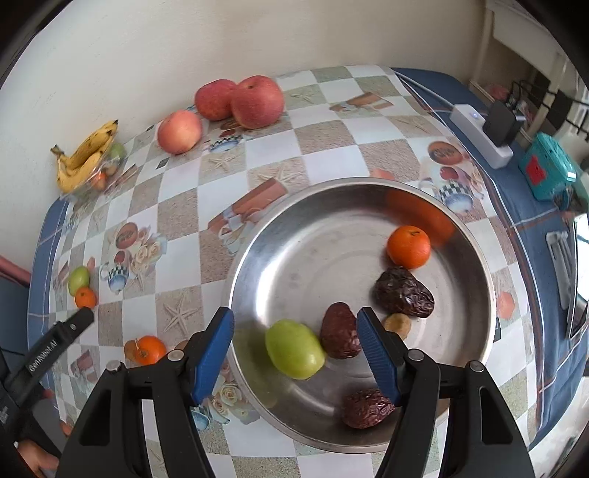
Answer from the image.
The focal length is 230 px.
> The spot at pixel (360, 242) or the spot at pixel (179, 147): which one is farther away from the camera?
the spot at pixel (179, 147)
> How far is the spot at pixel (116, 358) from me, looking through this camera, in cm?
19.7 centimeters
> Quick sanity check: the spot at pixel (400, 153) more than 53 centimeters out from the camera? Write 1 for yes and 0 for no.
0
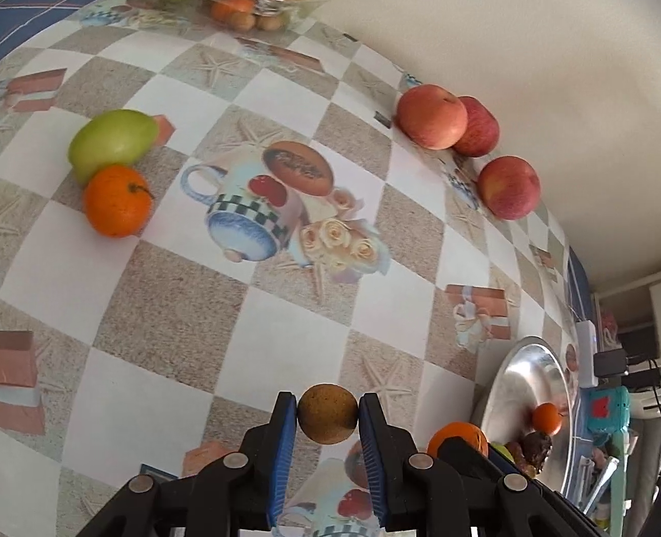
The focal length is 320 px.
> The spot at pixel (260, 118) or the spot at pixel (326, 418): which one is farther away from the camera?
the spot at pixel (260, 118)
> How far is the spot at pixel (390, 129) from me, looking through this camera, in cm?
27.9 centimeters
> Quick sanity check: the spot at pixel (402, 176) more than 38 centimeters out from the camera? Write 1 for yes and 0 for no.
0
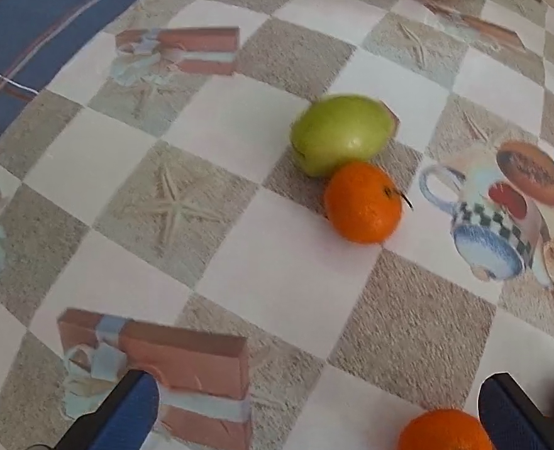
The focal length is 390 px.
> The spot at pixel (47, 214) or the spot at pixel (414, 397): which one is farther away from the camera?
the spot at pixel (47, 214)
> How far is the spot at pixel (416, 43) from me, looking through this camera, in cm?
23.5 centimeters
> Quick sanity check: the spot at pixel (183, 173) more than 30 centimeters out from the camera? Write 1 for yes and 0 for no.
0
